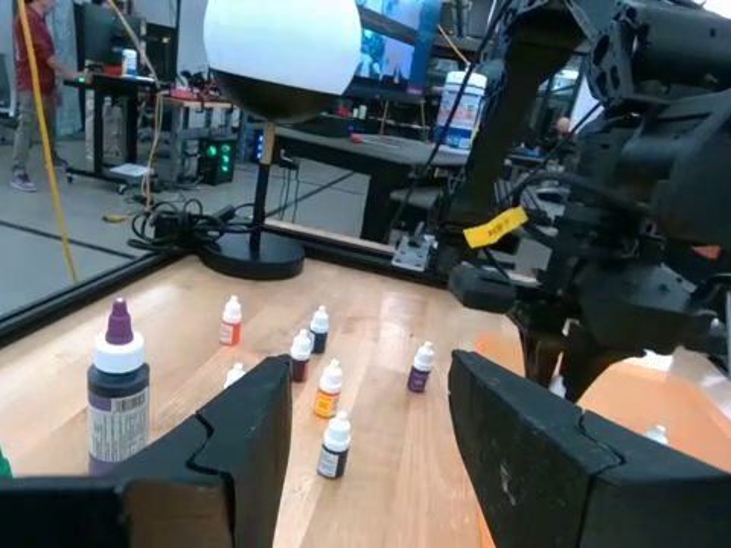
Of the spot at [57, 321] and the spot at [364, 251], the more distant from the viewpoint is the spot at [364, 251].
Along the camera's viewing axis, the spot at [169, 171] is 4.4 m out.
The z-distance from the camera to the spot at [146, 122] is 4.3 m.
